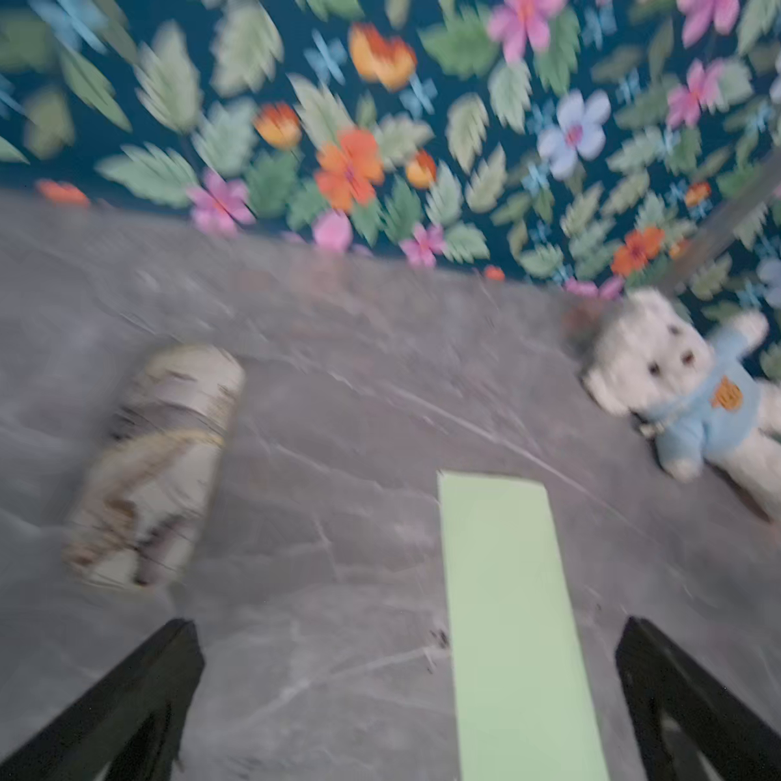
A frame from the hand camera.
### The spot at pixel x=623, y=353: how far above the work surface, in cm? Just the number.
6.4

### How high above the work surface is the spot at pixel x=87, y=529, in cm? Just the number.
3.2

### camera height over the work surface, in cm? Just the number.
28.9

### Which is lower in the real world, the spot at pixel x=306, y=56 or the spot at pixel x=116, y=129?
spot at pixel x=116, y=129

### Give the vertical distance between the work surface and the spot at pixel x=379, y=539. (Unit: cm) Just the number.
0.0

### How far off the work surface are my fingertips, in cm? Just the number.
19.3

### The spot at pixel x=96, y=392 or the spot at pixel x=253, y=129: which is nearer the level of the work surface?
spot at pixel x=96, y=392

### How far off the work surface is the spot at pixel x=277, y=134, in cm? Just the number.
9.4

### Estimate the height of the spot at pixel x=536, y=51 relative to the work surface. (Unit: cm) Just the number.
23.4

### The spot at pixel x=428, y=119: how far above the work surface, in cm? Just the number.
14.7

